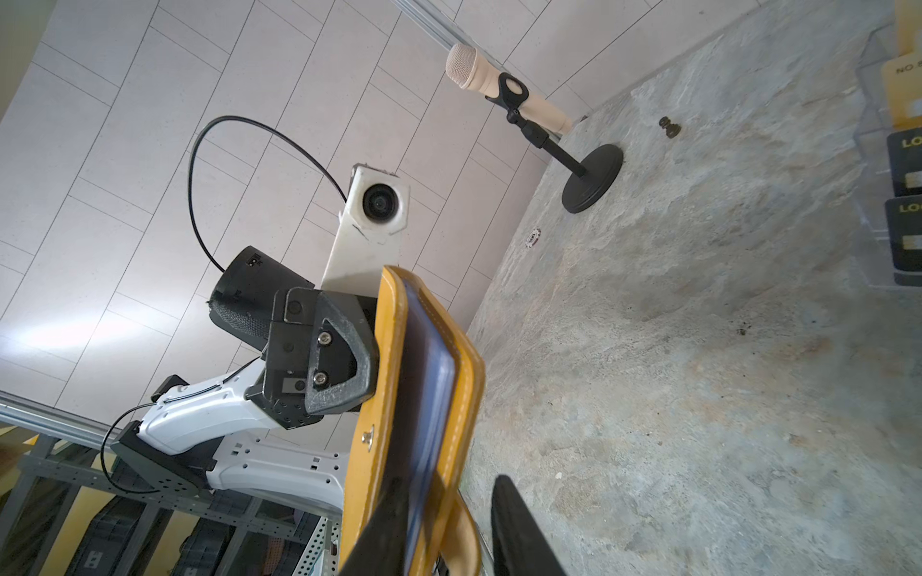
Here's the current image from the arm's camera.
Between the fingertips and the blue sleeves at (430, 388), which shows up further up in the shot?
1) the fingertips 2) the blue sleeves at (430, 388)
2
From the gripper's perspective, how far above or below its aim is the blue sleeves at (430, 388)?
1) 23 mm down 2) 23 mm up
2
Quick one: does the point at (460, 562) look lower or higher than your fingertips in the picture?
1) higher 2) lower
2
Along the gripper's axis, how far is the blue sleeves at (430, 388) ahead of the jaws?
14 mm.
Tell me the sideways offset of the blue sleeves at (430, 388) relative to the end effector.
6 mm to the left.
